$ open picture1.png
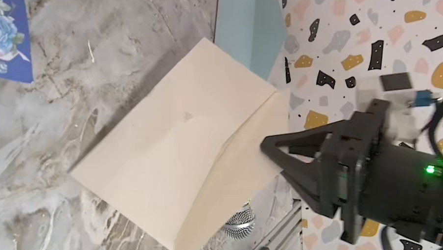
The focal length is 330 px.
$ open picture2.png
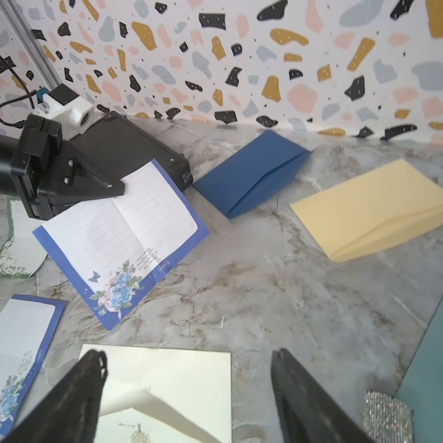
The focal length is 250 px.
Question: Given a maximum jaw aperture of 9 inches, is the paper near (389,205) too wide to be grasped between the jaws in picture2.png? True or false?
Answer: False.

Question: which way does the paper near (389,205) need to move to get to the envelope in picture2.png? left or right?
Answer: left

